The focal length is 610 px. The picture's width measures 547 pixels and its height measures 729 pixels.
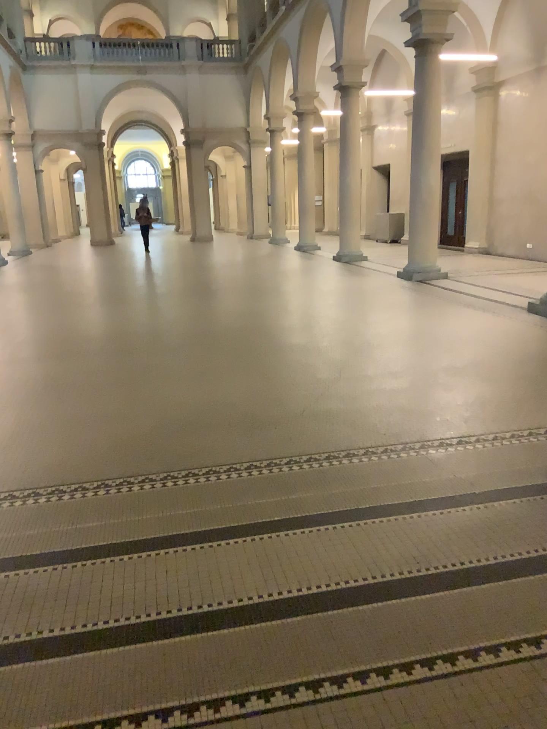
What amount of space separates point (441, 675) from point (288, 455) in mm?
1882

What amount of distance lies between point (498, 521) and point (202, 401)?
8.18ft

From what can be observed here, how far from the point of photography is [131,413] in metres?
4.53

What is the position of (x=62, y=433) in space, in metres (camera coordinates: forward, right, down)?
(4.20, -1.45, 0.53)

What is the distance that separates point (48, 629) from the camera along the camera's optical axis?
2.26 metres

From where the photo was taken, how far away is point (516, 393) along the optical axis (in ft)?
15.3

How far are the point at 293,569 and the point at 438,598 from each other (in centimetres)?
60

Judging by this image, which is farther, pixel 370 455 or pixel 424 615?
pixel 370 455

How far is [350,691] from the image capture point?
1.93 m

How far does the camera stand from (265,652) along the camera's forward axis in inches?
83.4

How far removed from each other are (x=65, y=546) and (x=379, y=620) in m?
1.47

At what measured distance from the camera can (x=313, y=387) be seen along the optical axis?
16.3ft

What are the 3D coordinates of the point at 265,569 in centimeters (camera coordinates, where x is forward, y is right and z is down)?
(259, -3, 91)

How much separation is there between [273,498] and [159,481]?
0.70m

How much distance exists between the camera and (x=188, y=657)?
2.10 meters

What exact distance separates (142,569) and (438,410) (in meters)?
2.58

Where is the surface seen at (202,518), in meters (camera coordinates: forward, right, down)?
(3.03, -0.35, 0.81)

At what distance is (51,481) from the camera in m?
3.51

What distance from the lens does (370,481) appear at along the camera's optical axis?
133 inches
